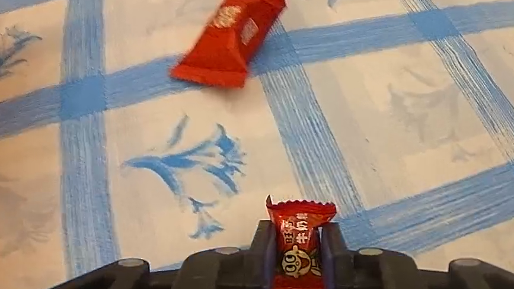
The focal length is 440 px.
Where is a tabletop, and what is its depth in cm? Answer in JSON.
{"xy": [431, 81], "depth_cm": 24.9}
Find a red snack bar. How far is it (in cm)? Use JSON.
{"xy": [227, 37], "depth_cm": 22.3}
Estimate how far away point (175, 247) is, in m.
0.182
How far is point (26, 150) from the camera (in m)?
0.203
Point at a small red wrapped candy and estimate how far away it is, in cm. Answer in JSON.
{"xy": [299, 253], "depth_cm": 14.4}
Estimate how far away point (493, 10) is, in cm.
29.6
